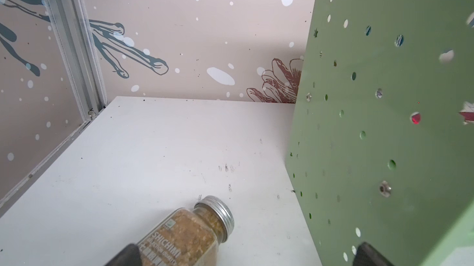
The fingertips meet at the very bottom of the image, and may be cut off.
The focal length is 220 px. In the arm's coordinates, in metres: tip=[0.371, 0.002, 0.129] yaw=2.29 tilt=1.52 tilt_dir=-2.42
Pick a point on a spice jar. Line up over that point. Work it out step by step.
Spice jar: pixel (185, 251)
Where the gripper would land: below the picture
Offset right in the picture ≈ -0.039 m
Offset up in the picture ≈ 0.045 m
Picture right, in the arm's axes = (cos(yaw), sin(yaw)) = (cos(2.29), sin(2.29)) = (-0.659, 0.752)
Picture up, in the arm's axes = (-sin(yaw), cos(yaw)) = (-0.752, -0.659)
Move = offset right × picture right + offset up × picture up = -0.039 × (-0.659, 0.752) + 0.045 × (-0.752, -0.659) = (-0.008, -0.059) m
Goal = tip + move = (0.371, 0.002) + (-0.008, -0.059) = (0.363, -0.057) m
Distance to move = √((-0.008)² + (-0.059)²) = 0.060 m
Lined up before moving (within 0.02 m)? 0.060 ≥ 0.02, so no
